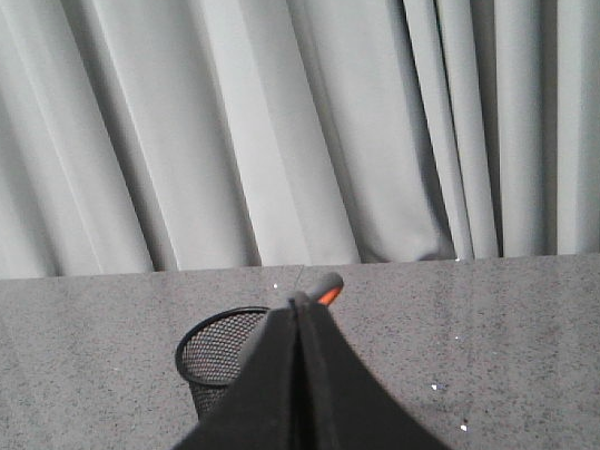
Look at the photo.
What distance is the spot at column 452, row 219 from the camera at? Approximately 0.650 m.
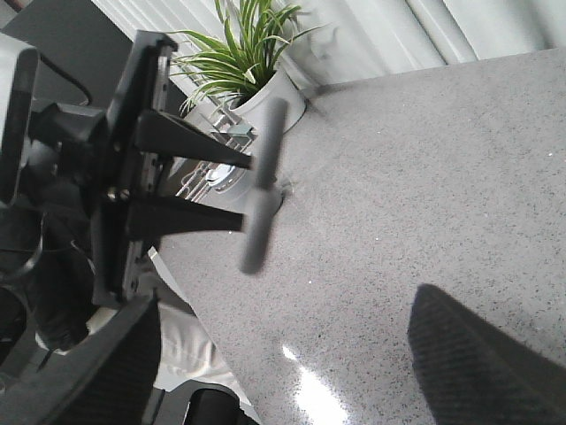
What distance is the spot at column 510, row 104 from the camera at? Approximately 0.601 m.
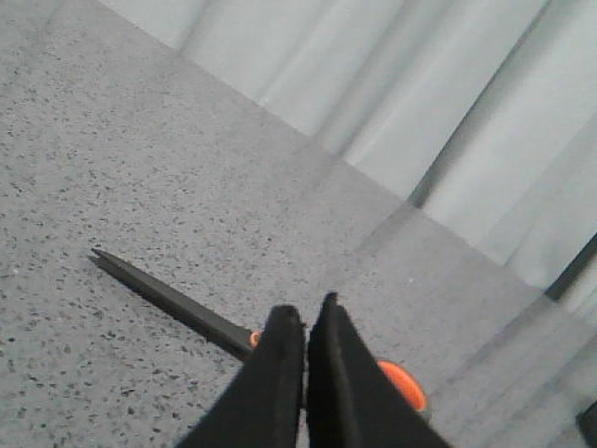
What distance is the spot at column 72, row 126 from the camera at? Approximately 0.340 m.
